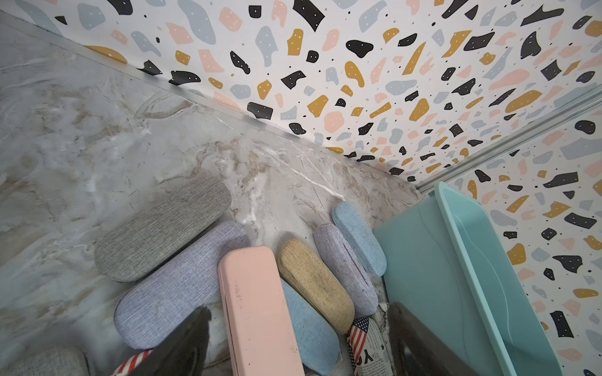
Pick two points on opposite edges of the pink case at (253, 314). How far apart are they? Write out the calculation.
Actual size ~ 7.2 cm
Edge pixels: (225, 319), (287, 309)
Size in the image = sqrt((287 - 225)**2 + (319 - 309)**2) = 63 px
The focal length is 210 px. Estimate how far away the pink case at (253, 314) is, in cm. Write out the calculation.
Distance from the camera = focal length * actual size / size in the image = 210 * 7.2 / 63 = 24.0 cm
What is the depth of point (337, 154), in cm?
58.4
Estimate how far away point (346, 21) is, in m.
0.331
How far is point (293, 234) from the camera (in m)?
0.378
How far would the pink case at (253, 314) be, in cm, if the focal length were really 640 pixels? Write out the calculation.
Distance from the camera = focal length * actual size / size in the image = 640 * 7.2 / 63 = 73.1 cm
